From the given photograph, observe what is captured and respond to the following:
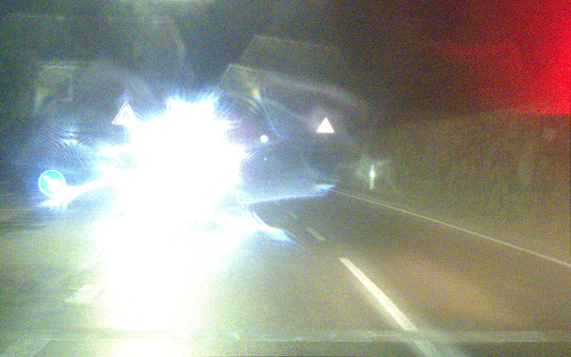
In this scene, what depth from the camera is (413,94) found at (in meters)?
50.5

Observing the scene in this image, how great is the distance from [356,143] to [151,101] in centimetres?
2004

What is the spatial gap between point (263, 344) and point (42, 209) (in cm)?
1647

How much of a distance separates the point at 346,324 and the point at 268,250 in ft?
23.3

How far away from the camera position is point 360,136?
5035cm

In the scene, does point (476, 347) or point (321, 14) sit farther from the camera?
point (321, 14)

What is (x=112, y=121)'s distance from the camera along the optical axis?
3166cm

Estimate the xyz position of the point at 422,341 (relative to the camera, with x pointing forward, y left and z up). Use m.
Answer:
(8.41, -1.14, -1.37)

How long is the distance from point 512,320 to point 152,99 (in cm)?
2334

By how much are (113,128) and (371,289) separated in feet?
69.3

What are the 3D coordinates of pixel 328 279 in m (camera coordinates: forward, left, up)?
(12.55, -0.55, -1.28)

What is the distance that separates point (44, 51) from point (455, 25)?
23.0 meters

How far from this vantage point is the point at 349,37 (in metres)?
50.0

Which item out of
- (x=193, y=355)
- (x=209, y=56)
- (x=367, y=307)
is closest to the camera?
(x=193, y=355)

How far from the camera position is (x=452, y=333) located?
28.3 feet

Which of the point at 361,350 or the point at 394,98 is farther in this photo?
the point at 394,98

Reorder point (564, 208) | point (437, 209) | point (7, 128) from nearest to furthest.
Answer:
point (564, 208), point (7, 128), point (437, 209)

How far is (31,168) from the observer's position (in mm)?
23758

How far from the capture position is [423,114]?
161ft

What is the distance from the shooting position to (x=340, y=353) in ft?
26.4

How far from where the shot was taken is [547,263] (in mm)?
14730

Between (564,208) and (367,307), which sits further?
(564,208)

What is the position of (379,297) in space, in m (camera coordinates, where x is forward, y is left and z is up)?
(11.10, -1.05, -1.32)
